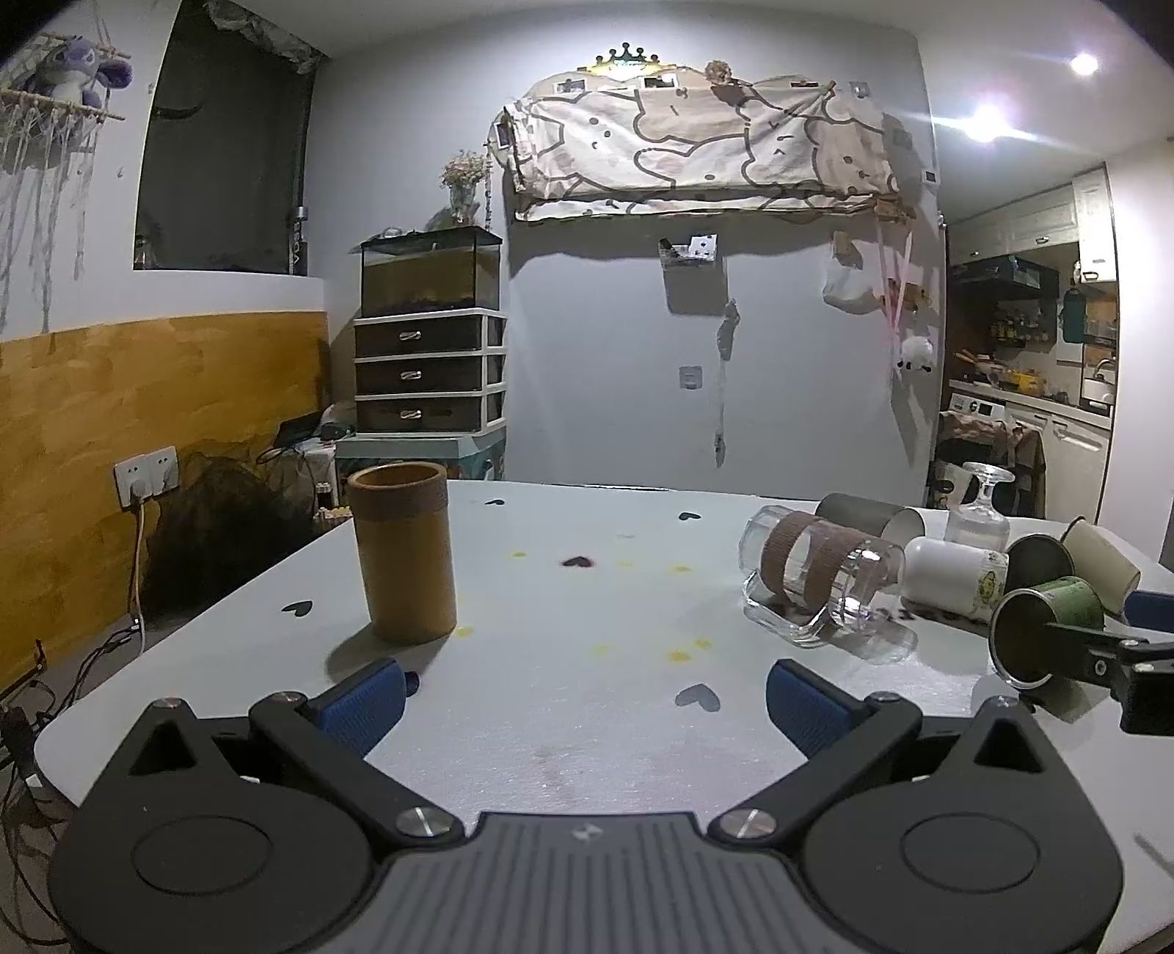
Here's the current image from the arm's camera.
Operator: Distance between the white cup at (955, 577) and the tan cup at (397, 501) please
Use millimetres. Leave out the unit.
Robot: 441
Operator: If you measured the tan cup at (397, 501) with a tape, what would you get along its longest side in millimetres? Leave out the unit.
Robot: 133
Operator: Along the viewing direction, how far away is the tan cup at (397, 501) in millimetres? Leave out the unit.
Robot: 341
